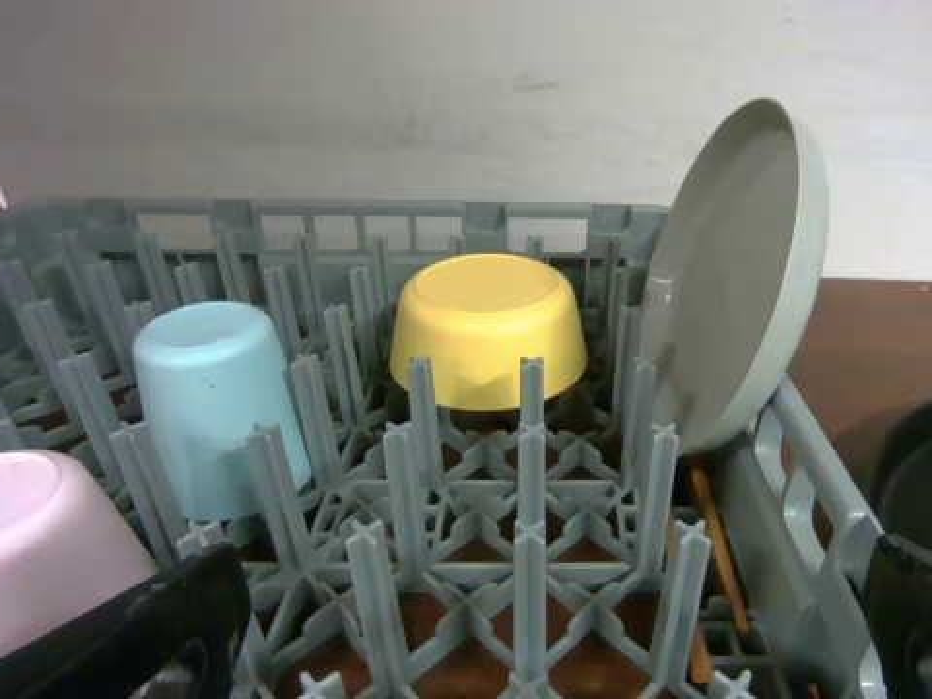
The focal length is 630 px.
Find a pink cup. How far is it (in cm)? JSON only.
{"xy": [43, 554], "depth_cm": 17.7}
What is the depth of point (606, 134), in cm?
56.3
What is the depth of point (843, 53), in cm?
52.4
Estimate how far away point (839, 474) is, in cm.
21.8
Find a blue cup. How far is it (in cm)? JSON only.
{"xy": [206, 350], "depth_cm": 26.1}
